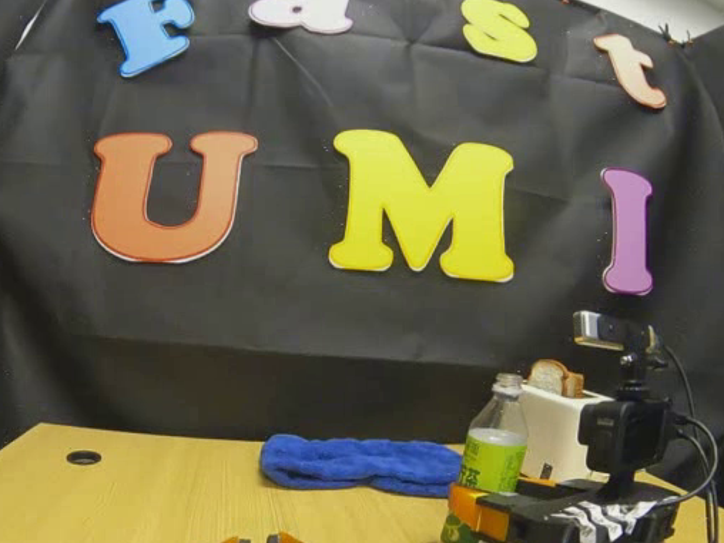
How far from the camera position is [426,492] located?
1.757ft

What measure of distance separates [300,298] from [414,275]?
198 mm

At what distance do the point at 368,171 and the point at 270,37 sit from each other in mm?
413

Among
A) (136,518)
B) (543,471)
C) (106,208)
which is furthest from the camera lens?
(106,208)

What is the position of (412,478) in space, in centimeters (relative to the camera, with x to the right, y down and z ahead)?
(8.0, 30.6, 55.2)

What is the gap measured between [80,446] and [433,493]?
0.53m

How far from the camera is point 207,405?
684 mm

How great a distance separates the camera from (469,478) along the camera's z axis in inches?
13.77

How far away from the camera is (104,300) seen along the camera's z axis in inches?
26.78

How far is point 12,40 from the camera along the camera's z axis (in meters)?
0.70

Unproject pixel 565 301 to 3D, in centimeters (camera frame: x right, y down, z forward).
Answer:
(38.5, 4.5, 80.0)

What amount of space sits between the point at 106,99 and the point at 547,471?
43.14 inches

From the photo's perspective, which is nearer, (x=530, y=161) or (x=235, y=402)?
(x=235, y=402)

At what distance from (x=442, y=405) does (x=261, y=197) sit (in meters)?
0.51

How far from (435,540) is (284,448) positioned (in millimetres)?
273

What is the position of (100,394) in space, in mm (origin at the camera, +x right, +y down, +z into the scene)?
(-445, 229, 659)

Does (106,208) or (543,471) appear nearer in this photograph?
(543,471)

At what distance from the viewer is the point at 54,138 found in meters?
0.72

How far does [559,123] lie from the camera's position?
0.87 metres

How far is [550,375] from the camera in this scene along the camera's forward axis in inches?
26.47

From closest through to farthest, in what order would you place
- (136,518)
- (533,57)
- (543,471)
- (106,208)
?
1. (136,518)
2. (543,471)
3. (106,208)
4. (533,57)

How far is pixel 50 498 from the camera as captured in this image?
1.181 ft
